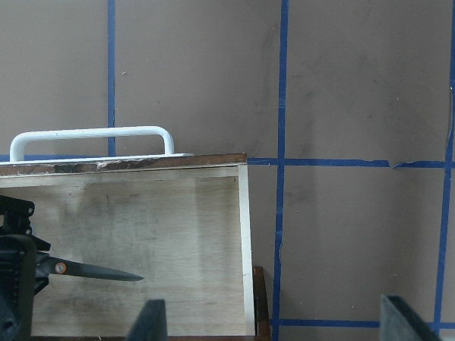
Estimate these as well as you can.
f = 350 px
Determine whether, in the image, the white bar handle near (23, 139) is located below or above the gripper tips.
Above
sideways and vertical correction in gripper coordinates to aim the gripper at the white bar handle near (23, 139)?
23.9cm to the left, 7.5cm up
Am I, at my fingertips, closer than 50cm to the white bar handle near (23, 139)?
Yes
